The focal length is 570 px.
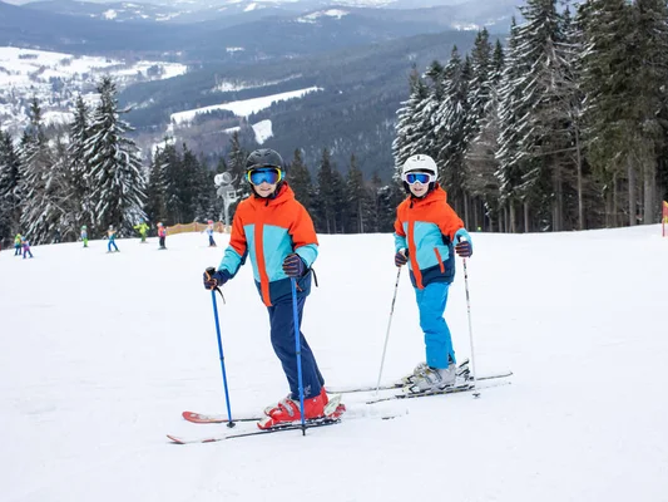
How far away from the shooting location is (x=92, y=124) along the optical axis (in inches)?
1809

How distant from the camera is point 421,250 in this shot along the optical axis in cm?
502

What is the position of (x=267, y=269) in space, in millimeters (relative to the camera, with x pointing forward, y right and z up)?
(4410, -507, -140)

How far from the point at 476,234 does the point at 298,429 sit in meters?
25.2

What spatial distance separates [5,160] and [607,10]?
53617 mm

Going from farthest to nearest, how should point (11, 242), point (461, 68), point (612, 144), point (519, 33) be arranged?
point (11, 242)
point (461, 68)
point (519, 33)
point (612, 144)

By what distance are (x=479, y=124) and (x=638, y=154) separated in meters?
15.6

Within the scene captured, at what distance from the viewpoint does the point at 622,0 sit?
2595 cm

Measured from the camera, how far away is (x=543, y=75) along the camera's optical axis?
30.8 metres

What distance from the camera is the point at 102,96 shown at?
44921 mm

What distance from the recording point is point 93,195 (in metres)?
46.2

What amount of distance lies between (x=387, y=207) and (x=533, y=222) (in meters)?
30.2

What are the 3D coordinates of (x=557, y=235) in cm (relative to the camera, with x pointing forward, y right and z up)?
(2494, 977, 68)

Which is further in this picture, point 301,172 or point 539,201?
point 301,172

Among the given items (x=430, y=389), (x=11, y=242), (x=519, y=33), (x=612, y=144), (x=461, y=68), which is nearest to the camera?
(x=430, y=389)

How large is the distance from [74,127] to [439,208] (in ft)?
170

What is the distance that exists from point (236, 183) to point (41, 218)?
20.9 metres

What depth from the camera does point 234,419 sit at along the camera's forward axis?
15.4ft

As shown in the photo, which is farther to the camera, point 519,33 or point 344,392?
point 519,33

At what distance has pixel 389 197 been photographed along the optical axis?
70.7 metres

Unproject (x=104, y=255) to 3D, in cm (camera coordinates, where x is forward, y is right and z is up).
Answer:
(2506, -991, -19)

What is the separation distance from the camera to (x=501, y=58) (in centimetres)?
4268

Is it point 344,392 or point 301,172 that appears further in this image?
point 301,172
